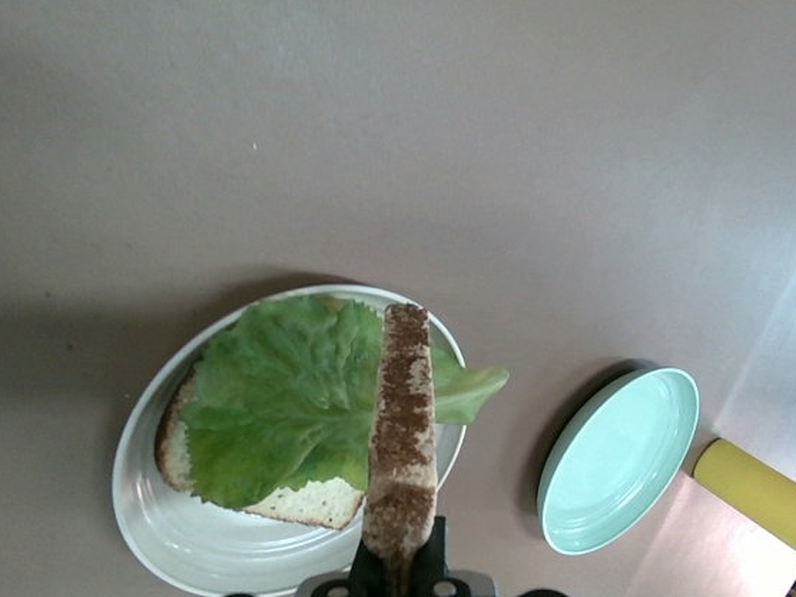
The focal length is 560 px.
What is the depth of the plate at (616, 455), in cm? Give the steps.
Physical size ~ 19.3 cm
Opposite edges: (550, 544), (680, 371)
Size in pixels = sqrt((680 - 550)**2 + (544 - 371)**2) = 216 px
Distance from the camera = focal length * physical size / size in pixels = 560 * 19.3 / 216 = 50.0 cm
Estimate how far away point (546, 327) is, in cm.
40.2
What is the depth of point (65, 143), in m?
0.209
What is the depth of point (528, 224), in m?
0.353
